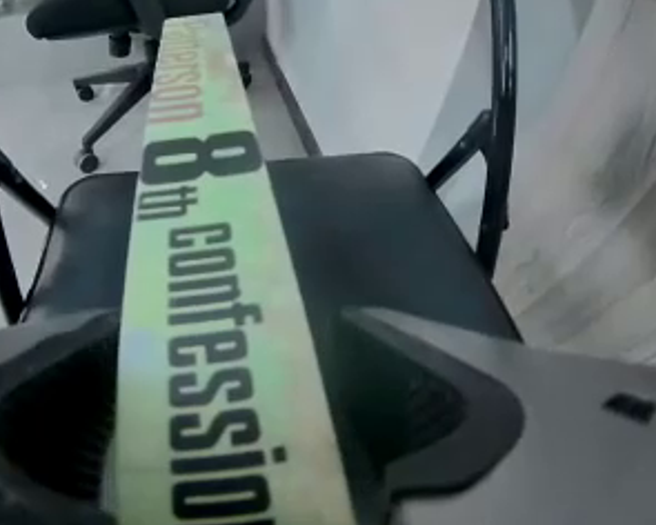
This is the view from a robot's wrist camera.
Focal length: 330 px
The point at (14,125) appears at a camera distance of 749 mm.
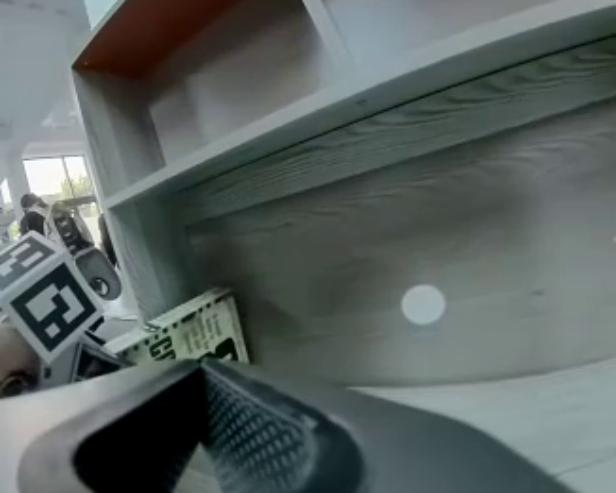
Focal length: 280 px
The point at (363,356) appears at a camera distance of 394 mm.
